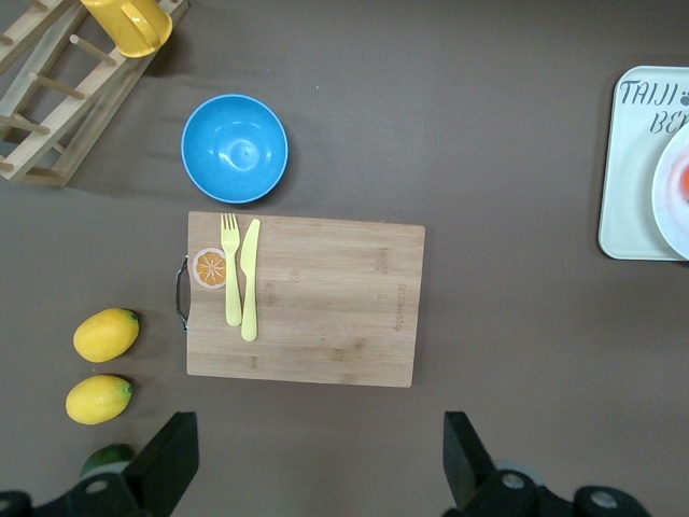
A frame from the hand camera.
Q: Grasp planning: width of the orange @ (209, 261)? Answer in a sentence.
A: The width across the orange @ (209, 261) works out to 4.7 cm.
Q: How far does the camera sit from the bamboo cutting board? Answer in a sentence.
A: The estimated depth of the bamboo cutting board from the camera is 59.0 cm.
